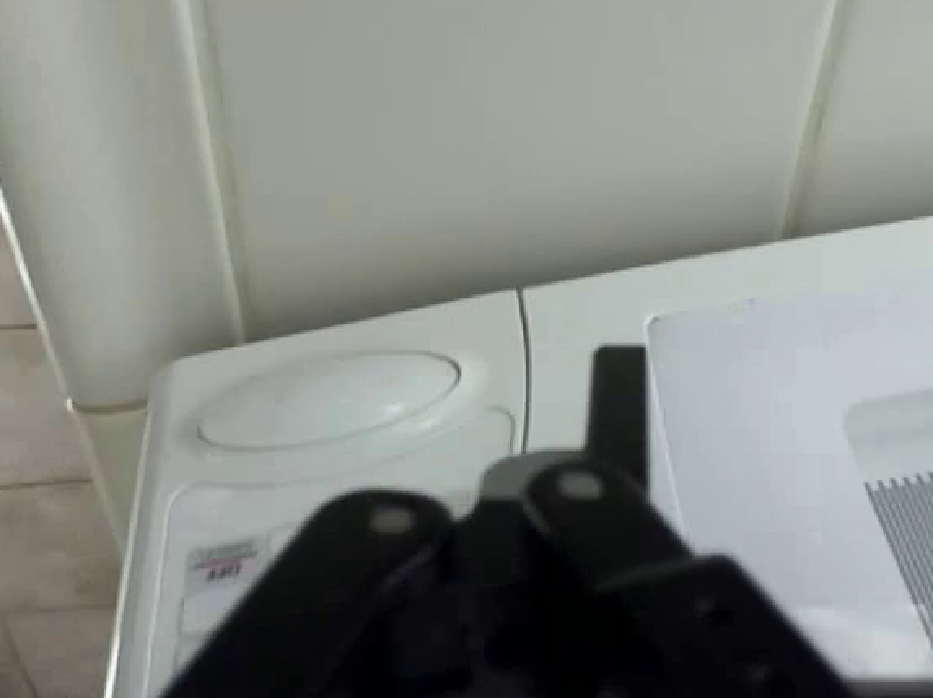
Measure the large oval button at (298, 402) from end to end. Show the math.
True size ≈ 6.5 cm
Edge pixels: (196, 419), (461, 377)
Apparent size = √((461 - 196)² + (419 - 377)²) = 268 px
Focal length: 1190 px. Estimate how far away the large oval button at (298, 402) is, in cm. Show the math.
Distance = focal length · true size / apparent size = 1190 · 6.5 / 268 = 28.9 cm
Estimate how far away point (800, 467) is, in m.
0.266
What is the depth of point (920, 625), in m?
0.236
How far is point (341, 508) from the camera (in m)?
0.117
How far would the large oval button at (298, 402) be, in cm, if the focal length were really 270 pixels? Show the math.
Distance = focal length · true size / apparent size = 270 · 6.5 / 268 = 6.5 cm
